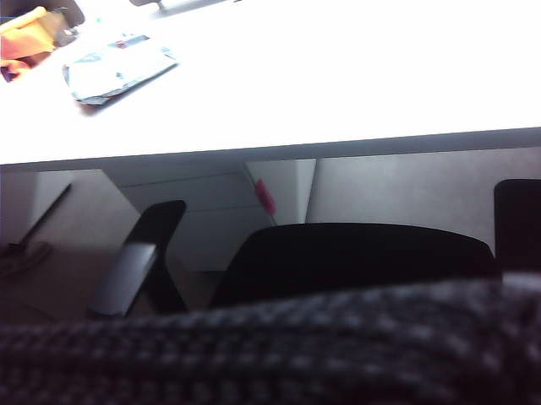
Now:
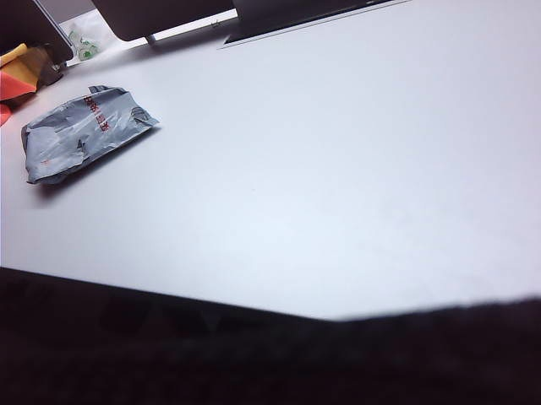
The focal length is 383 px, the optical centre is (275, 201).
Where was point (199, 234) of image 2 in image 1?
[232, 117]
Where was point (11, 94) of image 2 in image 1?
[31, 51]
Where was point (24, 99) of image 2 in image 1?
[41, 57]
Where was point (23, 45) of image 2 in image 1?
[42, 8]
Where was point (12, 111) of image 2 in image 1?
[31, 67]
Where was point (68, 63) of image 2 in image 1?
[79, 28]
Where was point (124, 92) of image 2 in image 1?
[148, 38]
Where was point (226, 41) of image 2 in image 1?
[230, 2]
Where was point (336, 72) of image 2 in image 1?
[331, 13]
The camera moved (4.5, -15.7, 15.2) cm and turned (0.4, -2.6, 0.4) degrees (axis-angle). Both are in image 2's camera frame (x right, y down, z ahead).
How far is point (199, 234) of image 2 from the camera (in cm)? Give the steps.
Match in image 1: (232, 117)
Lens distortion: small
Corrected for the turn = (232, 117) rotated by (-0.4, 2.6, -0.4) degrees = (249, 120)
Disparity in y = 120 - 234 = -114 px
Pixels from centre = 120 - 201 = -81 px
Depth = (focal length · move down - pixels from centre · move ahead) / disparity = (383 · (-15.7) - (-81) · 15.2) / (-114) = (-6013.1 - (-1231.2)) / (-114) = -4781.9 / (-114) = 41.9 cm
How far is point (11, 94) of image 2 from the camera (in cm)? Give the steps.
Match in image 1: (31, 51)
Lens distortion: small
Corrected for the turn = (31, 51) rotated by (-0.4, 2.6, -0.4) degrees = (54, 60)
Disparity in x = 54 - 11 = 43 px
Pixels from centre = 54 - 275 = -221 px
Depth = (focal length · move right - pixels from centre · move ahead) / disparity = (383 · 4.5 - (-221) · 15.2) / 43 = (1723.5 - (-3359.2)) / 43 = 5082.7 / 43 = 118.2 cm
